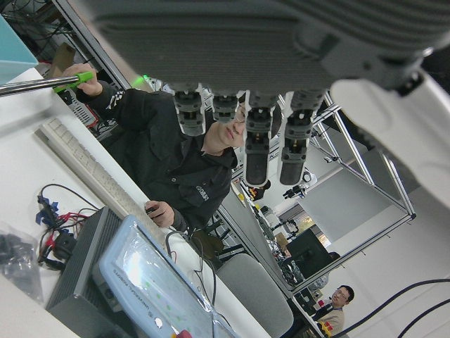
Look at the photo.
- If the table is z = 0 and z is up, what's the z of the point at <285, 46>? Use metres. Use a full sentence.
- The point at <285, 46> is 0.373 m above the table.
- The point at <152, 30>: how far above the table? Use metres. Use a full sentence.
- The point at <152, 30> is 0.348 m above the table.
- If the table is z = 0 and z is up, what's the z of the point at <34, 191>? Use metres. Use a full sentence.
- Measured up from the table, the point at <34, 191> is at 0.000 m.
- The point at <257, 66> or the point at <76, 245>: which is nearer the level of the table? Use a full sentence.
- The one that's lower is the point at <76, 245>.
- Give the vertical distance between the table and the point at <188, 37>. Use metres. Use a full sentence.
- Relative to the table, the height of the point at <188, 37> is 0.355 m.
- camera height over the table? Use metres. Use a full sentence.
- The camera is 0.351 m above the table.
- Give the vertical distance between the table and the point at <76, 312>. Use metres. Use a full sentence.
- The point at <76, 312> is 0.042 m above the table.
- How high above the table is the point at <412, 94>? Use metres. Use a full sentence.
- The point at <412, 94> is 0.390 m above the table.
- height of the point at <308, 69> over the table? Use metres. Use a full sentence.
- The point at <308, 69> is 0.377 m above the table.
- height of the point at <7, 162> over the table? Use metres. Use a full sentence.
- Measured up from the table, the point at <7, 162> is at 0.000 m.
